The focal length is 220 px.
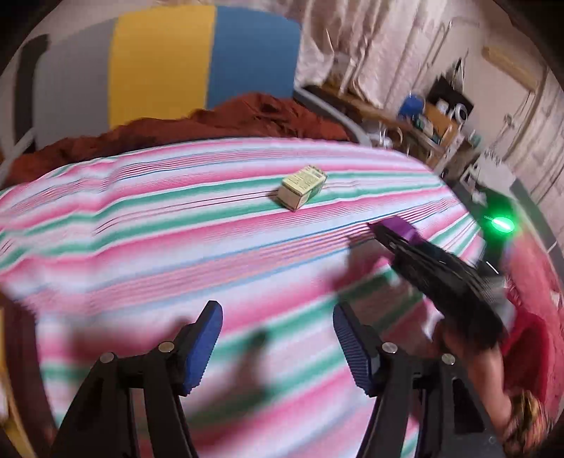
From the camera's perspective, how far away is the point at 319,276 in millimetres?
208

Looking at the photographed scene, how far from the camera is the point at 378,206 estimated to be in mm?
315

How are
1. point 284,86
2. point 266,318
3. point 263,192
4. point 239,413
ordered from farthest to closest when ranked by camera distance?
point 284,86, point 263,192, point 266,318, point 239,413

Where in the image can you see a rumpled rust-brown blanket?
[212, 123]

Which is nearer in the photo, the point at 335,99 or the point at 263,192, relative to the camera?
the point at 263,192

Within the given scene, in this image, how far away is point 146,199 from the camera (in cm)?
21.0

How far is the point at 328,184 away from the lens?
31.1 centimetres

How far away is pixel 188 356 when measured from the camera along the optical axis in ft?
0.23

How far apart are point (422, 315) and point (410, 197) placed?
0.27 meters

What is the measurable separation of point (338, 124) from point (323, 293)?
63.6cm

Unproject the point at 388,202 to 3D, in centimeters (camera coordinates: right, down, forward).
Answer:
(19.3, -7.4, 33.3)

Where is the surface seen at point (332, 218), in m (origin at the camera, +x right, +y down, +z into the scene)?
(0.070, -0.035, 0.267)

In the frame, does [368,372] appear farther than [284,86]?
No

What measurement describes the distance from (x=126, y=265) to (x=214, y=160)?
0.19 m

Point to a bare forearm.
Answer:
(476, 370)

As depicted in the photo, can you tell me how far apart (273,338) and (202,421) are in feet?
0.29

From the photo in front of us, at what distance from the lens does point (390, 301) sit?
210 mm

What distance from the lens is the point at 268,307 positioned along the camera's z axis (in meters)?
0.18

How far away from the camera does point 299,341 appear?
16.3 centimetres
